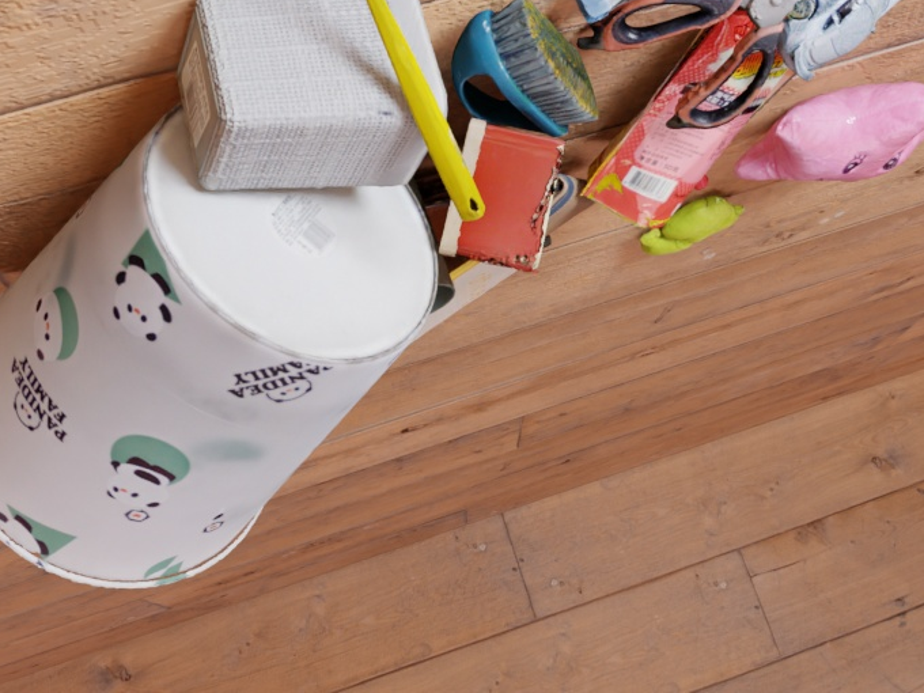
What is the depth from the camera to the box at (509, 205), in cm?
81.1
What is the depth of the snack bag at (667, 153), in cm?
89.8
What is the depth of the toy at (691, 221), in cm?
121.4
